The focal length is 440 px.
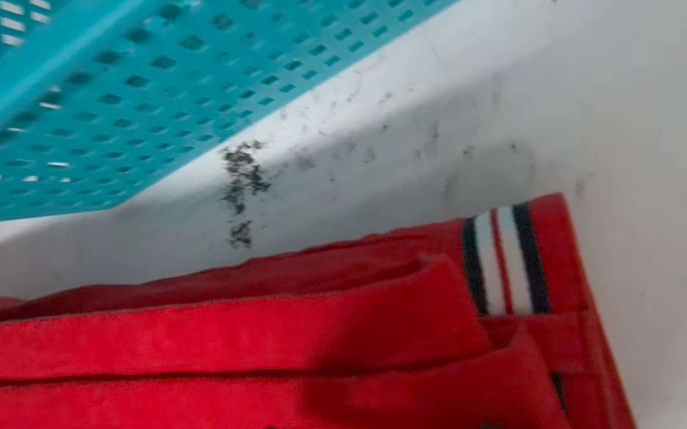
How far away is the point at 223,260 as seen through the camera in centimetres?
20.3

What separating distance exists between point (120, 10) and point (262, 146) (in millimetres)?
113

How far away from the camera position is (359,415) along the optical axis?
113 millimetres

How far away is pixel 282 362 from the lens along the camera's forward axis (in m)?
0.124

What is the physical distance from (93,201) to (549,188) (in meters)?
0.195

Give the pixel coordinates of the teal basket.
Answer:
(165,14)

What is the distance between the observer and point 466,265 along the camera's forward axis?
124 millimetres

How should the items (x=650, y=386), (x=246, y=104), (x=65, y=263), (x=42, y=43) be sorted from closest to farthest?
(x=42, y=43)
(x=650, y=386)
(x=246, y=104)
(x=65, y=263)

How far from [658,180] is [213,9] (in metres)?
0.141

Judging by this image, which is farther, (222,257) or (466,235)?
(222,257)

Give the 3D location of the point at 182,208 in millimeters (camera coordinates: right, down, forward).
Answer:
(-76, -3, 218)

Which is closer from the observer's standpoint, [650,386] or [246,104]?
[650,386]

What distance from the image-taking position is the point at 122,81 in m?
0.130

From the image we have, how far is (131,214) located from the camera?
232 mm

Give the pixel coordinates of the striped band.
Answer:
[505,253]

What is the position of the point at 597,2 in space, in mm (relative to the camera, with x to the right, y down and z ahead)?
(91, -71, 147)

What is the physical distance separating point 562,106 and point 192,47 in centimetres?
12.2

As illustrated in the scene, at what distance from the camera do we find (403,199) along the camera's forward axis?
169 millimetres

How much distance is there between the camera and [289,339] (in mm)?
121
